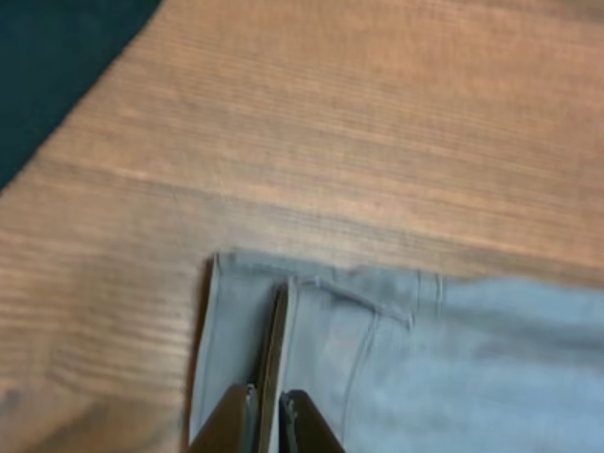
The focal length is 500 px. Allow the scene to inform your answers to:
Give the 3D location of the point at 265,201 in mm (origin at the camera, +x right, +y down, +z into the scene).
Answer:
(-16, -11, 222)

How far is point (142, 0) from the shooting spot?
22.6 cm

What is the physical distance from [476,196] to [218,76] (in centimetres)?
13.9

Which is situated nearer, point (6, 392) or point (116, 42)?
point (6, 392)

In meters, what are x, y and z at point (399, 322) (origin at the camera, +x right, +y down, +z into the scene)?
(0.042, 0.042, 0.221)

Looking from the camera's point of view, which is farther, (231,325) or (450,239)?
(450,239)

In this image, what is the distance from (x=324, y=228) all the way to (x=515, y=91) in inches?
5.55

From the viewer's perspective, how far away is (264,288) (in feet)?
0.683

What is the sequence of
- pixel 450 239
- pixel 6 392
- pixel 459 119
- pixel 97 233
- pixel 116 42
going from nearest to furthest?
pixel 6 392
pixel 97 233
pixel 116 42
pixel 450 239
pixel 459 119

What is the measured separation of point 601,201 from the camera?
27.2 centimetres

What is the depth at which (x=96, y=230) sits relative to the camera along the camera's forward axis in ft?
0.652

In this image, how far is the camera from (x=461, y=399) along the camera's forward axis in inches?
8.56

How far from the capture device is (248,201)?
0.220 m

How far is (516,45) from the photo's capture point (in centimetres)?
29.1

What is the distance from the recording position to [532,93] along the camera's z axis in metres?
0.283

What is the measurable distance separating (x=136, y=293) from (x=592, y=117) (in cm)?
26.1

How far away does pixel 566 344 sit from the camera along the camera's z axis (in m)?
0.239

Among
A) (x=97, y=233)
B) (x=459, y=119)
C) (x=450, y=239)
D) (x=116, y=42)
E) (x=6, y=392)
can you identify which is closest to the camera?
(x=6, y=392)

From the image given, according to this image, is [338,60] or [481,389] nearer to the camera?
[481,389]

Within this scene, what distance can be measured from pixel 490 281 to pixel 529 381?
1.85 inches

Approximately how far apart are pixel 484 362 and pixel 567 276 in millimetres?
66

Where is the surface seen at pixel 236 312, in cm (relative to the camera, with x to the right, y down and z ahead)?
(-2.7, 3.5, 20.2)

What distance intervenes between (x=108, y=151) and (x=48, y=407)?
0.343ft
